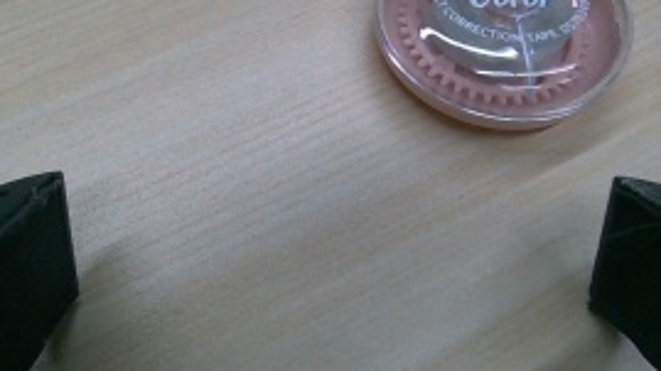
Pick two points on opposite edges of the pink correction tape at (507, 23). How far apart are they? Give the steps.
Actual span ≈ 5.2 cm
Edges: (379, 1), (625, 1)
Span in the image = 625 - 379 = 246 px
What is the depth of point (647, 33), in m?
0.123
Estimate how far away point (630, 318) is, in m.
0.080
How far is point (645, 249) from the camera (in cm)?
7.5
